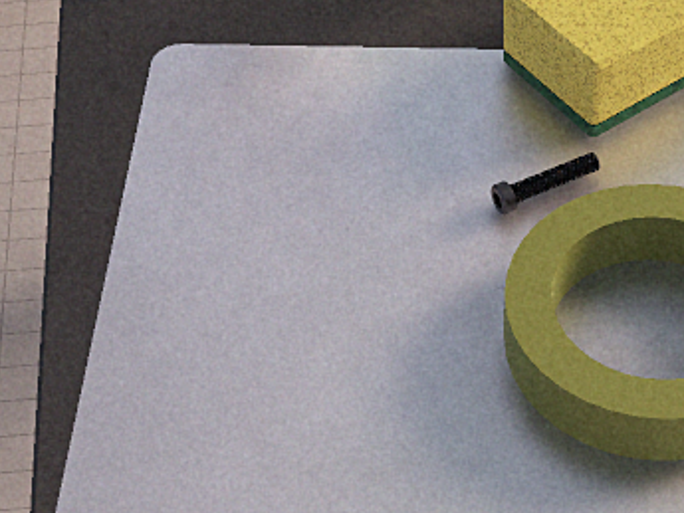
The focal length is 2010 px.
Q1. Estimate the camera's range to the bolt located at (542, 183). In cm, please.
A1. 77.7

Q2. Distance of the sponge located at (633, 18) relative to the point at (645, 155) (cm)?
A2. 5.5

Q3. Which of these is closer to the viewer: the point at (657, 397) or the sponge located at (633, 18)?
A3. point at (657, 397)

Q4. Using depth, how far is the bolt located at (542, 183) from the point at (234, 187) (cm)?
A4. 12.1

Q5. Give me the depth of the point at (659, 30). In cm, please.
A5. 78.5

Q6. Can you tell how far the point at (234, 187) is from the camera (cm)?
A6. 79.5

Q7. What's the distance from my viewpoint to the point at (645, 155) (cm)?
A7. 79.6

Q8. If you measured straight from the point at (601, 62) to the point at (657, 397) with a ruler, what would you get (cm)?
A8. 15.2

